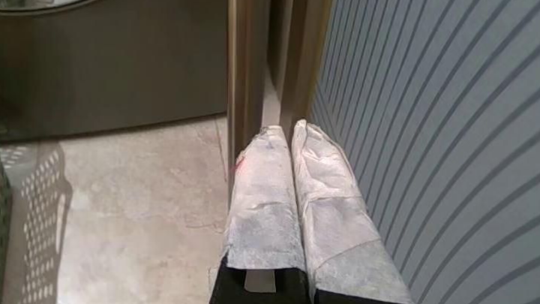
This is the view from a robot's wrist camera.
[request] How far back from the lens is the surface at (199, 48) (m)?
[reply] 0.796 metres
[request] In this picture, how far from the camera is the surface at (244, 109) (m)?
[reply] 0.334 metres
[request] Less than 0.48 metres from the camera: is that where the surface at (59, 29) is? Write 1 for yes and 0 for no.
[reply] 0
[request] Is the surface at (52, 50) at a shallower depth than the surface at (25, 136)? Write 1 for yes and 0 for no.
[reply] 1
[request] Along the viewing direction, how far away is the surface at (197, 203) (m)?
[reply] 0.839 metres
